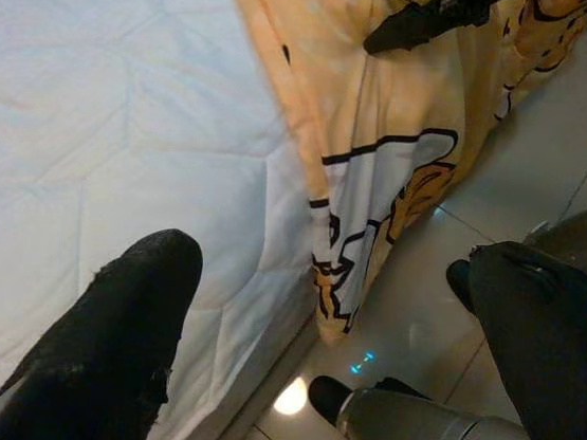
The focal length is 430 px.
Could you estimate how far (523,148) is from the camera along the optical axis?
2.896 feet

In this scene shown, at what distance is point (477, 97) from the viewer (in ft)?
1.362

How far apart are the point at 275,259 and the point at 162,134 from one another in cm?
11.6

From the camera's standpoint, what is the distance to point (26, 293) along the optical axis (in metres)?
0.259

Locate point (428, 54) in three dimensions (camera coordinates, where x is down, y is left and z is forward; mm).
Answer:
(-123, -101, 320)

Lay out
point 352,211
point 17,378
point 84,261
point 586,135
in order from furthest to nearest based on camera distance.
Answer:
point 586,135
point 352,211
point 84,261
point 17,378

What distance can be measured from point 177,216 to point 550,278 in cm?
23.5

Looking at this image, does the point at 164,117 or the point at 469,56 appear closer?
the point at 164,117

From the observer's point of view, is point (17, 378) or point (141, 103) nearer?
point (17, 378)

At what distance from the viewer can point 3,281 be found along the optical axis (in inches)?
10.24

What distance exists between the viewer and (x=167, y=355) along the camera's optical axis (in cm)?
8.2

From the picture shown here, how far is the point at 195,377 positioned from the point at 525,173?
2.670ft

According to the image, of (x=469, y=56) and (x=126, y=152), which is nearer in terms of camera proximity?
(x=126, y=152)

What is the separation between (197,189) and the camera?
28.2cm

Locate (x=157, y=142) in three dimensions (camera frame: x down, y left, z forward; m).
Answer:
(-0.051, 0.090, 0.285)

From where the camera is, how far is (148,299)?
7.5cm

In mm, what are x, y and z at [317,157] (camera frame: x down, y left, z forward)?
(-43, -17, 299)

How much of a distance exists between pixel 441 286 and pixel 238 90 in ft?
2.086

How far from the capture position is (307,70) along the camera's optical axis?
292 mm

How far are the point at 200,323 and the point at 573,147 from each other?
90.1 cm

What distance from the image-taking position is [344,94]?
0.297 metres

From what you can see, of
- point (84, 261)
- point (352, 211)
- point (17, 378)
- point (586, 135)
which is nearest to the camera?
point (17, 378)

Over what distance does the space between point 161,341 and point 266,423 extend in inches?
29.20
